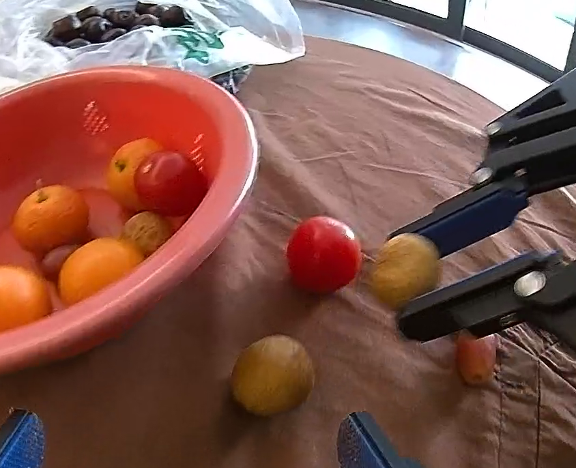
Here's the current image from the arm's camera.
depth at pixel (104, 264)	0.14 m
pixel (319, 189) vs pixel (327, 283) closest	pixel (327, 283)
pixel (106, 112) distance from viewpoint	0.22 m
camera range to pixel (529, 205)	0.24 m
